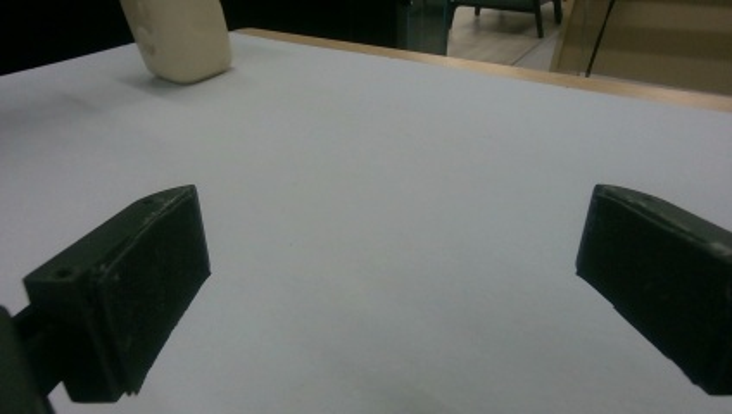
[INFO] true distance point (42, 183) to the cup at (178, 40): 198 millimeters
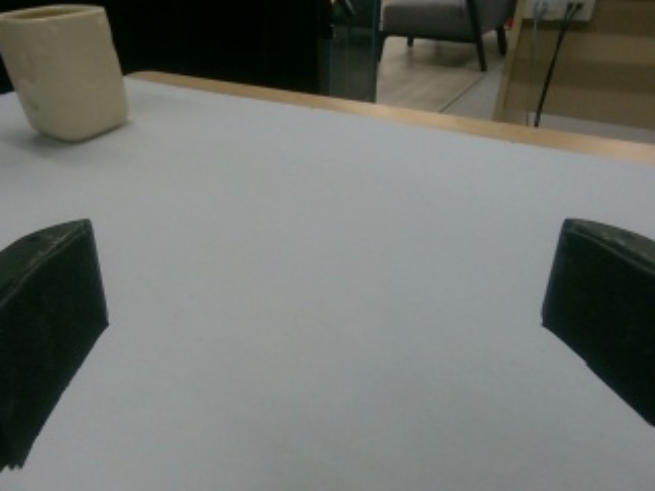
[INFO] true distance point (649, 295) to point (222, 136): 396 millimeters
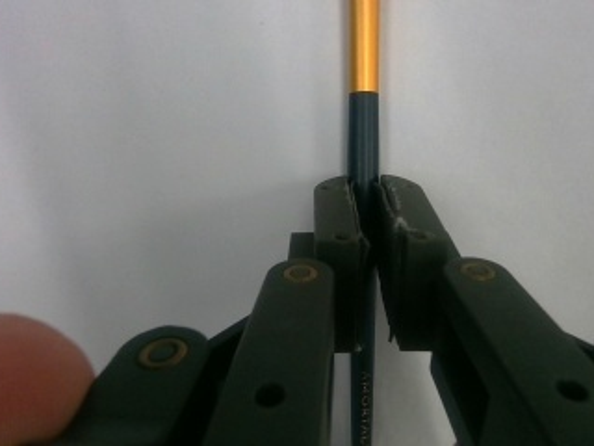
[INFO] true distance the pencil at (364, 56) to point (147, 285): 82 millimeters
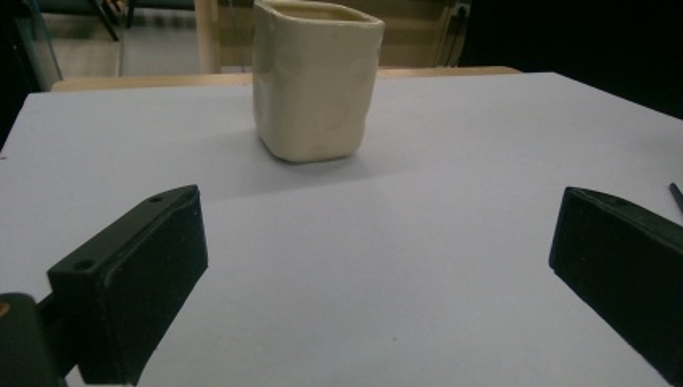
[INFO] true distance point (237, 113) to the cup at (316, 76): 145 millimeters
